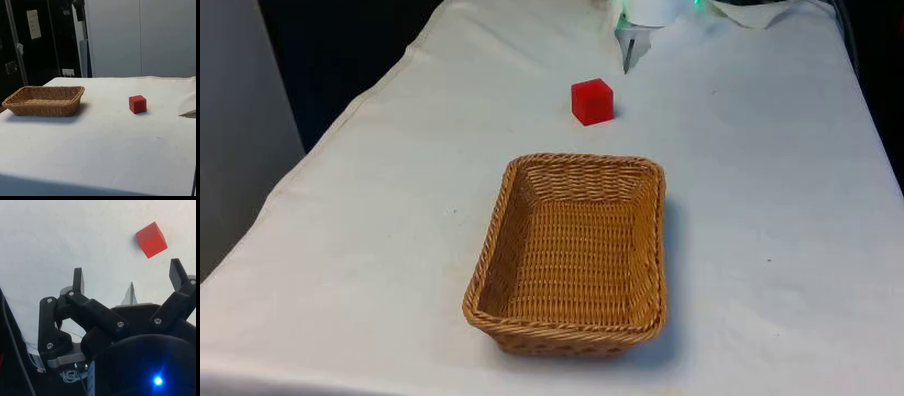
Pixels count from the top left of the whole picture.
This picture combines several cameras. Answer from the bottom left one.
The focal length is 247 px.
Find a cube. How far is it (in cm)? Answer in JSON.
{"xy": [151, 239], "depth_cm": 54.7}
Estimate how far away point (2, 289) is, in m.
0.73
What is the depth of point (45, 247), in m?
0.62
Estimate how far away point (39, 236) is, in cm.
60.1
